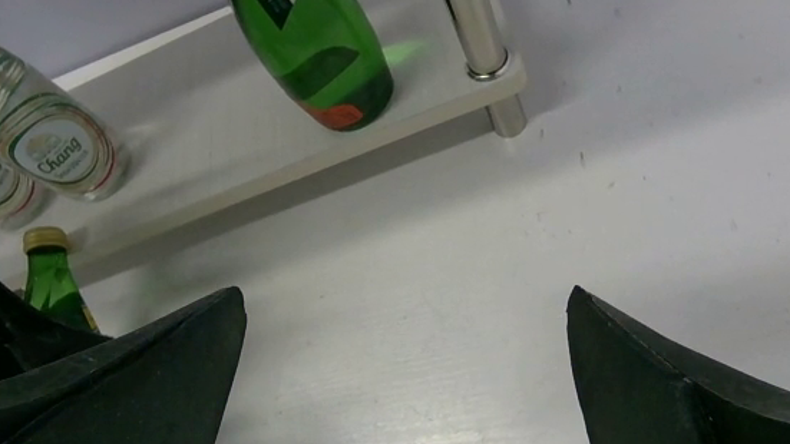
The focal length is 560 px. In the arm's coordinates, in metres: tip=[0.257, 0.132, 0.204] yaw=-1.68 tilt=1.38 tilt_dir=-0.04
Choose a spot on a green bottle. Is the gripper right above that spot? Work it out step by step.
Green bottle: at (304, 23)
Where the gripper would land: (547, 425)
Gap right in the picture ~ -0.078 m
Gap up in the picture ~ 0.184 m
Picture right, in the arm's axes = (cos(yaw), sin(yaw)) = (cos(-1.68), sin(-1.68)) = (-0.109, -0.994)
Picture up, in the arm's axes = (-sin(yaw), cos(yaw)) = (0.994, -0.109)
Move = gap right * picture right + gap up * picture up = -0.078 * (-0.109, -0.994) + 0.184 * (0.994, -0.109) = (0.191, 0.057) m
Goal = tip + move = (0.257, 0.132) + (0.191, 0.057) = (0.448, 0.189) m
Distance to move = sqrt(0.191**2 + 0.057**2) = 0.199 m
Lined up (within 0.02 m)? 0.199 >= 0.02, so no
